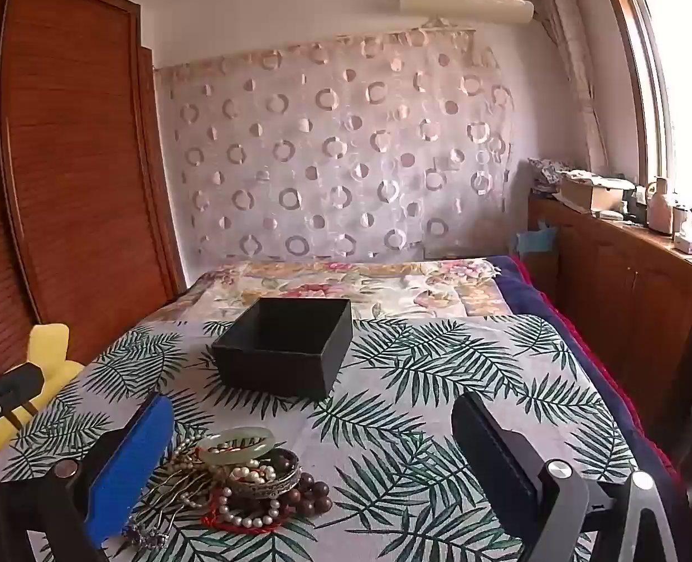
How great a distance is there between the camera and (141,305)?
1.21 m

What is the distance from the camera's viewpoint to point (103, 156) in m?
0.96

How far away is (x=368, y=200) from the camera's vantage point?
216.0 cm

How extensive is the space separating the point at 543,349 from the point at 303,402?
0.974ft

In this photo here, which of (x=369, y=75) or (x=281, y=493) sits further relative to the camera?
(x=369, y=75)

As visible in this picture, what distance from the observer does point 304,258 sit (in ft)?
7.61

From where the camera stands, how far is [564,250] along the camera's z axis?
5.328 feet

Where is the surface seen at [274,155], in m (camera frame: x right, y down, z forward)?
(-0.447, -0.820, 2.090)

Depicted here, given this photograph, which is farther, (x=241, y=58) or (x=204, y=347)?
(x=241, y=58)

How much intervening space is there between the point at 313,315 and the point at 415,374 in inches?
5.99

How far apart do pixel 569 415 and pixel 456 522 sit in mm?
164

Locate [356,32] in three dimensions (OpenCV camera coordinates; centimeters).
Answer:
(10.9, -159.0, 177.8)

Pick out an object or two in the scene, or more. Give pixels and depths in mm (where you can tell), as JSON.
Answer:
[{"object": "pale green bangle", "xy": [237, 441]}, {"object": "open black box", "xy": [284, 352]}, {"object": "leaf-print cloth", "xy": [426, 427], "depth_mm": 288}]

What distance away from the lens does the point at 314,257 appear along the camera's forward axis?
231.5cm

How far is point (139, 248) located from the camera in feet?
3.97

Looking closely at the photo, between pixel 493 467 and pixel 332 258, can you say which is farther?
pixel 332 258

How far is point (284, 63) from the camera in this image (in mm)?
1870

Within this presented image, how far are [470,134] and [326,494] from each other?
2184mm
